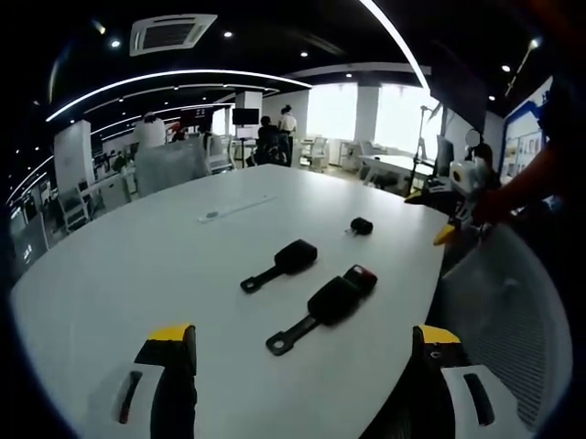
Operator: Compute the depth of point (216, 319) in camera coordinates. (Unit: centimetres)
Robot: The depth is 25.1 centimetres.
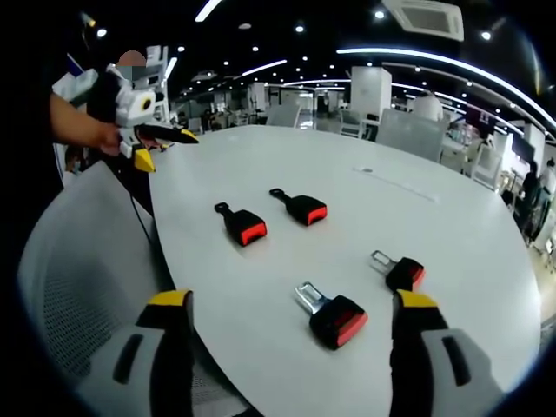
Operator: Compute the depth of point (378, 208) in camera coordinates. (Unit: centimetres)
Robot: The depth is 37.5 centimetres.
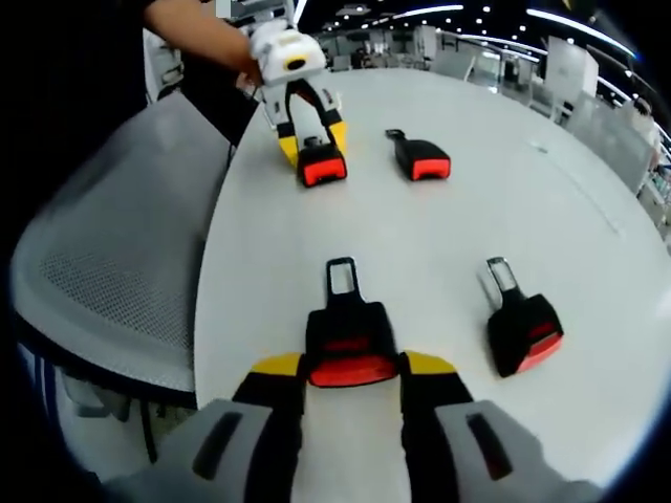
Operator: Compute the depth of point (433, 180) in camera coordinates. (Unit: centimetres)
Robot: The depth is 22.8 centimetres.
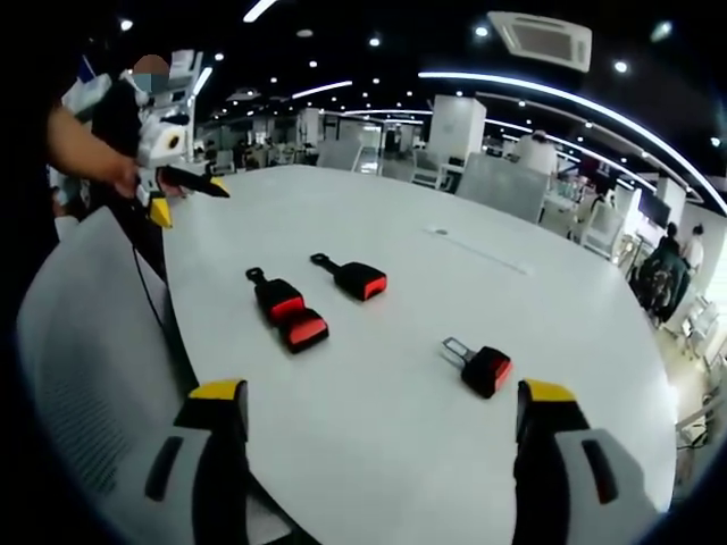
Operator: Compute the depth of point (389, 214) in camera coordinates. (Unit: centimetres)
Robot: The depth is 71.5 centimetres.
